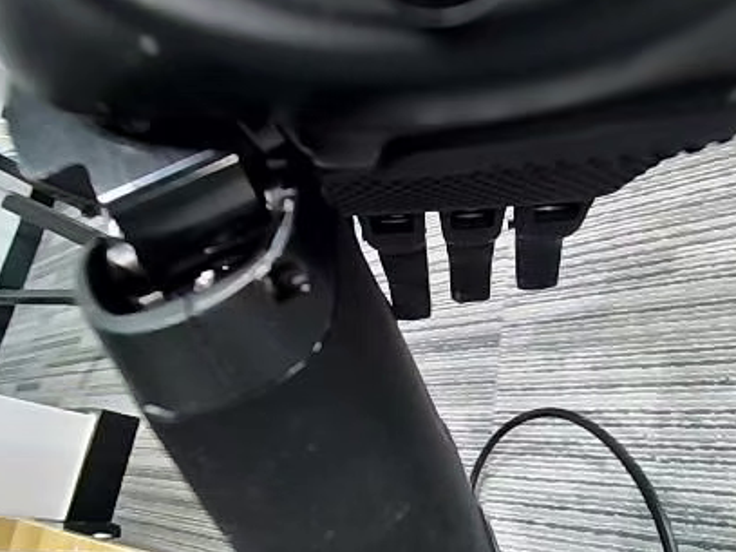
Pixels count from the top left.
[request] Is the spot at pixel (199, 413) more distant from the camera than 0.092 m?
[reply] No.
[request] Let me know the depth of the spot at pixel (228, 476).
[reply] 7 cm.
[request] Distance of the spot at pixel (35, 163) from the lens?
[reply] 7 cm.
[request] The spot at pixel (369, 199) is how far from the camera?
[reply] 7 cm.
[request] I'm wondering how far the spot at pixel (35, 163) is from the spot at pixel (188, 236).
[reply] 2 cm.
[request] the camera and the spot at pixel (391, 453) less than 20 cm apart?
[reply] Yes.
